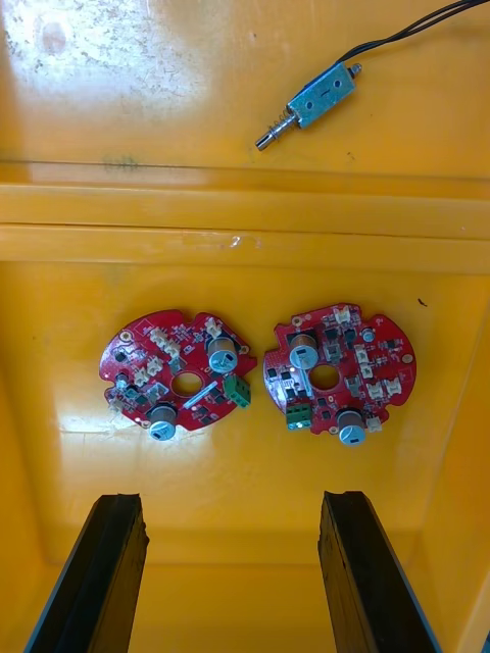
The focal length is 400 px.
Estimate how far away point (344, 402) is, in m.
0.255
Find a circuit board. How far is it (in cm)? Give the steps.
Position in the image: (377, 363)
Opposite edges: (263, 374), (415, 363)
Apparent size = √((415 − 263)² + (374 − 363)²) = 152 px
Actual size ≈ 9.1 cm
Depth = focal length × actual size ÷ apparent size = 400 × 9.1 ÷ 152 = 23.9 cm
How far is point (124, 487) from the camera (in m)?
0.296
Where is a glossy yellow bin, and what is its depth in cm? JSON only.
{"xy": [121, 164], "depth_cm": 20.8}
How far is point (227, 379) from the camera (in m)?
0.249
